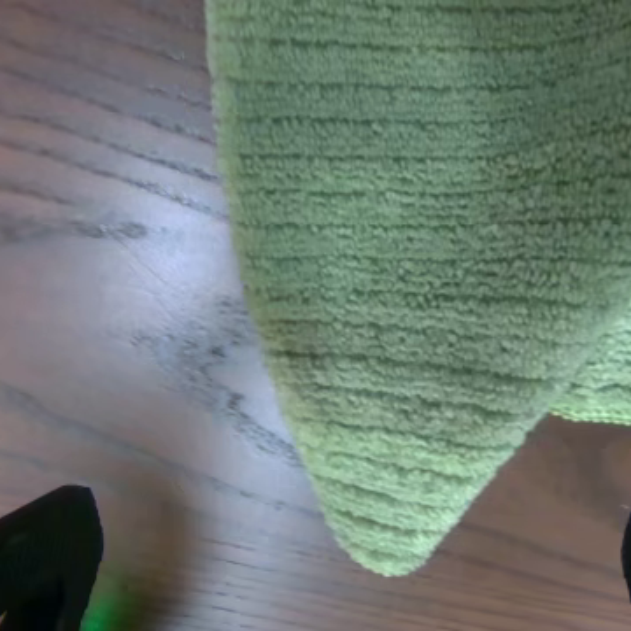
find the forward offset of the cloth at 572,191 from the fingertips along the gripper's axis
4.6 centimetres forward.
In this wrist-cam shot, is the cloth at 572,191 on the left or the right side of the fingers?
Right for the cloth at 572,191.
